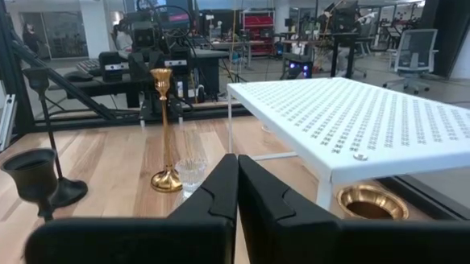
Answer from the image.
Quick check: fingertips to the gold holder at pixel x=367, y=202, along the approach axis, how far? 2.0 centimeters
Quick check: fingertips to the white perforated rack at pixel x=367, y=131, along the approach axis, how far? 12.6 centimeters
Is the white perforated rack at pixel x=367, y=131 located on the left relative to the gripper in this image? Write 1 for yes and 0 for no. 0
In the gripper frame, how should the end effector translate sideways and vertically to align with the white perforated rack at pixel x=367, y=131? 13.1 centimeters to the right and 3.8 centimeters down
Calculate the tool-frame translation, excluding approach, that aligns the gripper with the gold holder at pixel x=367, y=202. 7.3 centimeters to the right and 3.5 centimeters down
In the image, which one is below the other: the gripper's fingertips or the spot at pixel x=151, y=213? the spot at pixel x=151, y=213
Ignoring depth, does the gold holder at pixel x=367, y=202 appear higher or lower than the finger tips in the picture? lower
